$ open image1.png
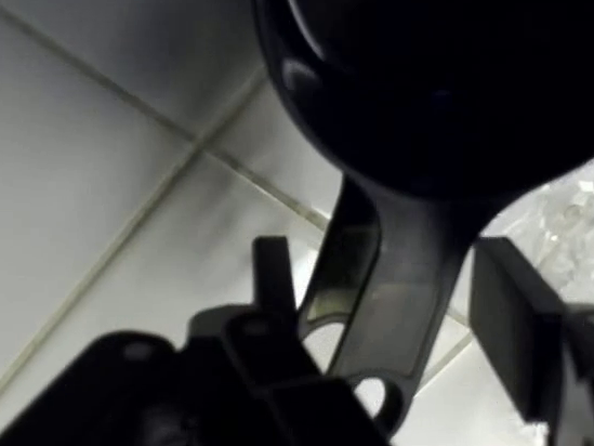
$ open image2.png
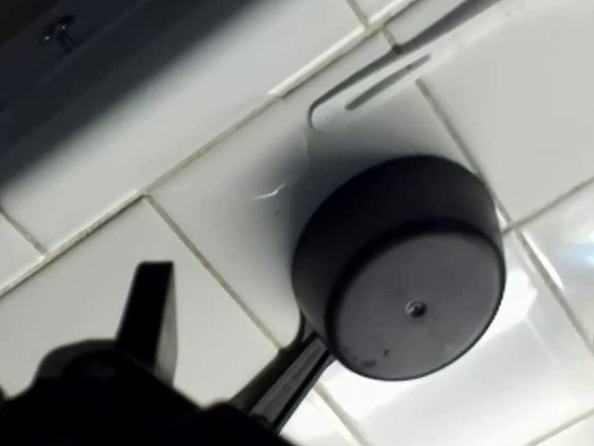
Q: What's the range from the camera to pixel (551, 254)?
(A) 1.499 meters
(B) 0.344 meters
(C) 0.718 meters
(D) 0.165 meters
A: (B)
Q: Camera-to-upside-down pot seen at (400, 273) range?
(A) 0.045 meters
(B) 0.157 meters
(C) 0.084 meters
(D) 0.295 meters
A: (D)
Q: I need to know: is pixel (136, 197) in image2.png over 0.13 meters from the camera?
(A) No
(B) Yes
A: (B)
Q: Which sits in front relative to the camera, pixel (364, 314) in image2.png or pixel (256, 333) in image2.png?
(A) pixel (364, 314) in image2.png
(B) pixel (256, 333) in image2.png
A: (A)
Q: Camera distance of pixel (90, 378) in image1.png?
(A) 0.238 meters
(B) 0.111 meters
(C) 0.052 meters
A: (B)
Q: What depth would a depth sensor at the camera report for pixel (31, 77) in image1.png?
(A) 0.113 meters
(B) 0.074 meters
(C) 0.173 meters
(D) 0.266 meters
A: (C)
